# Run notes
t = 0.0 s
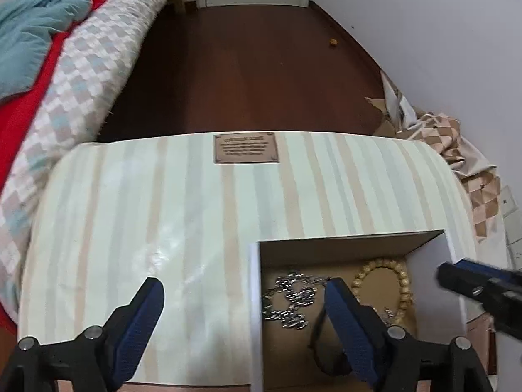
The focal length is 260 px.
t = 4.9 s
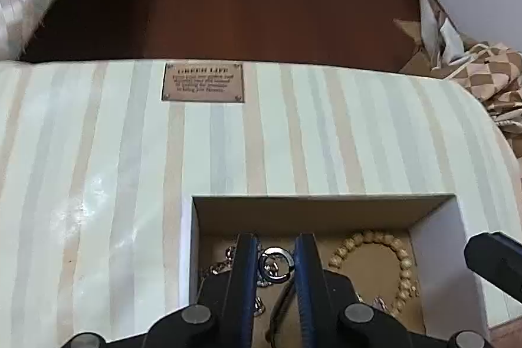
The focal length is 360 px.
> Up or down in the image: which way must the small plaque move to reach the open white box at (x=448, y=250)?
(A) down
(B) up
(A) down
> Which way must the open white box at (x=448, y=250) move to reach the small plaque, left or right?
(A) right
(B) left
(B) left
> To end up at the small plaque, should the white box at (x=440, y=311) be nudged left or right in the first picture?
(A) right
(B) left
(B) left
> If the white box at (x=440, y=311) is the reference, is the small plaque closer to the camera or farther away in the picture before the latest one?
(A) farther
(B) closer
(A) farther
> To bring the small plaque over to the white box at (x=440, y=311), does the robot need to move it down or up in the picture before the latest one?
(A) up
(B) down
(B) down
